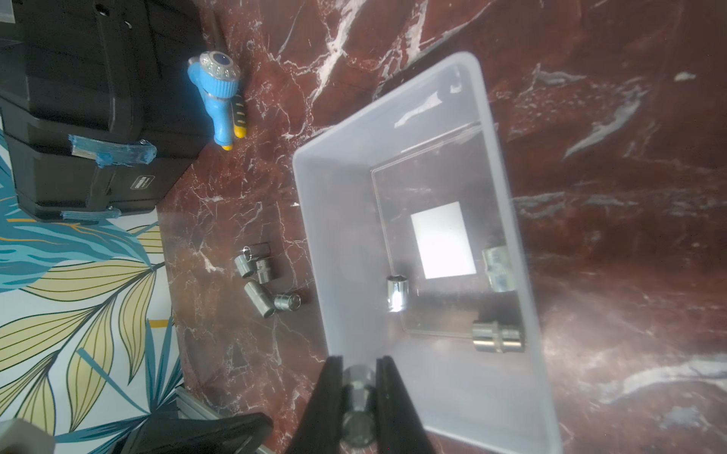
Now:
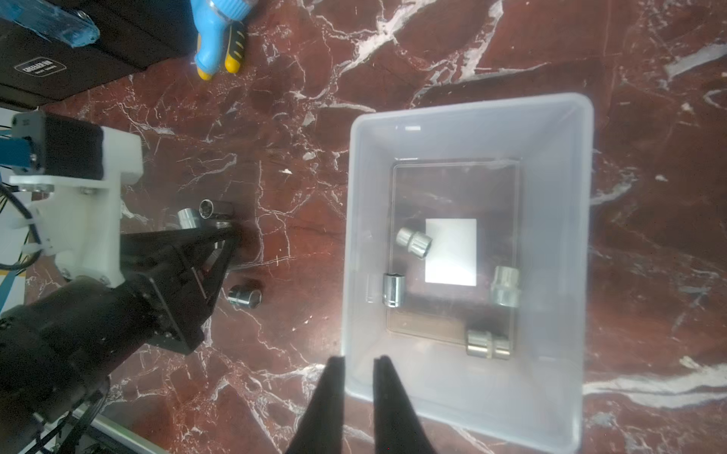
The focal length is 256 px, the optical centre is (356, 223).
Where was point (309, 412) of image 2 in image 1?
on the gripper
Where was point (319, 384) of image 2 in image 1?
on the gripper
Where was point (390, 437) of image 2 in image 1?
on the gripper
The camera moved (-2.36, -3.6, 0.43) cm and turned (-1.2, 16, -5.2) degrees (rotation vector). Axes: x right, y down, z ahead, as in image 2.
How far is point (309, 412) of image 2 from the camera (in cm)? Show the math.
In image 1: it moves with the camera, so can't triangulate
Estimated depth ≈ 6.8 cm
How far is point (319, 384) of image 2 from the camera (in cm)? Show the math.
In image 1: it moves with the camera, so can't triangulate
Estimated depth ≈ 7.8 cm
